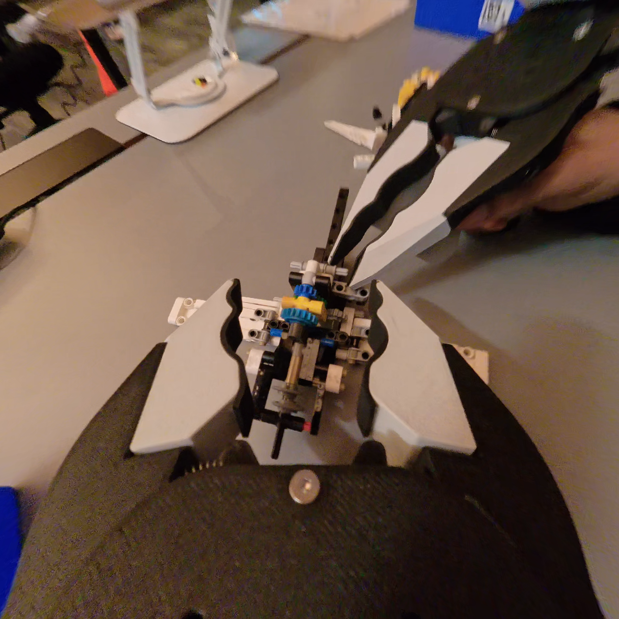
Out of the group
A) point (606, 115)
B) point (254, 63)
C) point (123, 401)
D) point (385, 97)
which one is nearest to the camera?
point (123, 401)

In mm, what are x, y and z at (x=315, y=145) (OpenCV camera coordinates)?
(7, -200, 317)

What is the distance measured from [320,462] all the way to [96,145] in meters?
0.495

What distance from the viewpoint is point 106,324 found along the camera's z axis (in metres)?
0.223

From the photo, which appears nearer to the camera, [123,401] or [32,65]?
[123,401]

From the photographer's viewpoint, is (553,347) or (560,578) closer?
(560,578)

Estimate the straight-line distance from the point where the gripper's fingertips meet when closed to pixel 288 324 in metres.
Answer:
0.029

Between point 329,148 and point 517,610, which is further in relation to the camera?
point 329,148

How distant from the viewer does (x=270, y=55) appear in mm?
458

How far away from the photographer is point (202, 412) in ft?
0.222

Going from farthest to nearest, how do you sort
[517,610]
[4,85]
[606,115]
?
[4,85] > [606,115] > [517,610]

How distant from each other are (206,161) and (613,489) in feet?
1.460

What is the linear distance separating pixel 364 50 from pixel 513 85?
0.442m

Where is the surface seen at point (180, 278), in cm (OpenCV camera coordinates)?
(-11.9, -2.9, 24.0)

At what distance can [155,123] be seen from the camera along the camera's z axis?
1.223 feet

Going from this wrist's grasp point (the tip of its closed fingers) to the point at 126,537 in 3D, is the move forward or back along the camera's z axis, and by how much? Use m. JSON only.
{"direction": "back", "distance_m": 0.109}

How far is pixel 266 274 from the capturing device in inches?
9.12

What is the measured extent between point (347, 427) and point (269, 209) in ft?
0.716

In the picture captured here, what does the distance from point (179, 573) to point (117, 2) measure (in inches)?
16.03

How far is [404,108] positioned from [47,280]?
16.75 inches

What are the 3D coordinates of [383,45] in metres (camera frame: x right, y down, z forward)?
(0.122, -0.438, 0.431)

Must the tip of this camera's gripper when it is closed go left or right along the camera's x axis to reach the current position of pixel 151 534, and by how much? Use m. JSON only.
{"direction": "left", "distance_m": 0.027}

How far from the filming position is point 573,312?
0.614 ft

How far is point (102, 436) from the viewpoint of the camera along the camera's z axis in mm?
62

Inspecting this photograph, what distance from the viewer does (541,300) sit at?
0.194 m

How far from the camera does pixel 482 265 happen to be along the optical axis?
0.700 feet

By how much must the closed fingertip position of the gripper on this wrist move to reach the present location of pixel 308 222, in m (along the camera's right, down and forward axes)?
(-0.001, -0.071, 0.104)
